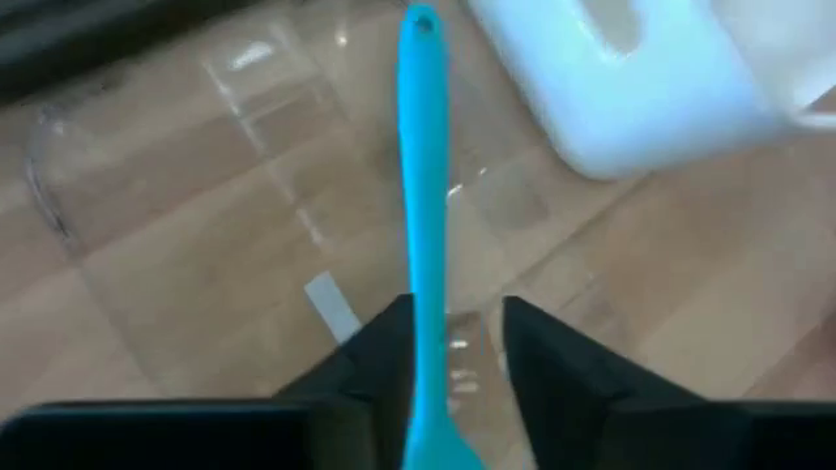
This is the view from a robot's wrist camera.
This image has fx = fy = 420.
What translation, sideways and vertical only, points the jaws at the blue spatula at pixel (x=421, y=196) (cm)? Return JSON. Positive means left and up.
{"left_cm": 1.0, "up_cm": 1.9}
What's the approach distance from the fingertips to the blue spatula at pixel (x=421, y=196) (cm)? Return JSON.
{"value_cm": 4.6}
